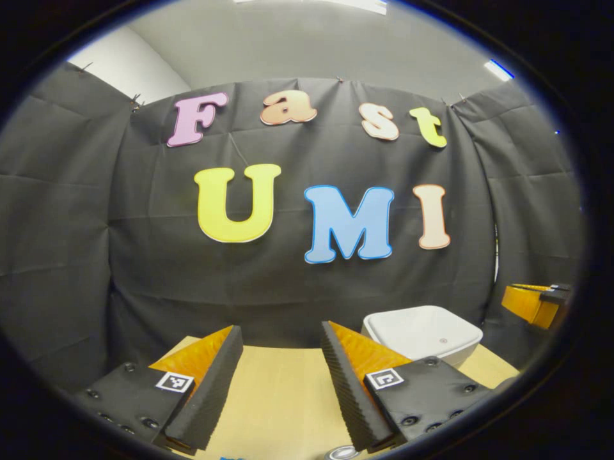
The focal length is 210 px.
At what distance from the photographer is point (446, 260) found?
0.702 m

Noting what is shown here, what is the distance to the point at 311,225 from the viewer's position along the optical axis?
2.225 feet

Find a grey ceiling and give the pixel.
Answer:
[311, 45]

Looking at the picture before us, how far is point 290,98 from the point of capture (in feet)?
2.267

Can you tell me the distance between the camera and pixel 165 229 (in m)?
0.635

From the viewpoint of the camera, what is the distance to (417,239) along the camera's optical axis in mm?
695

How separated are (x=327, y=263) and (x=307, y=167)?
383 millimetres

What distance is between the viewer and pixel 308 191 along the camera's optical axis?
0.664 m

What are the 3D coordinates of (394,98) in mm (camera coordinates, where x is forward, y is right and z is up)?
(752, 472, 739)

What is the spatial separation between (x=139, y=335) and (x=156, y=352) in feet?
0.434

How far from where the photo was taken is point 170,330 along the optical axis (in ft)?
2.100

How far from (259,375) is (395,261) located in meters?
0.621

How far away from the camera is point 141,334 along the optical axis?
614 mm

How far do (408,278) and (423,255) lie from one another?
0.113 metres

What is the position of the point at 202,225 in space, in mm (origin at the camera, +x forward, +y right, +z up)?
(628, -353, 21)
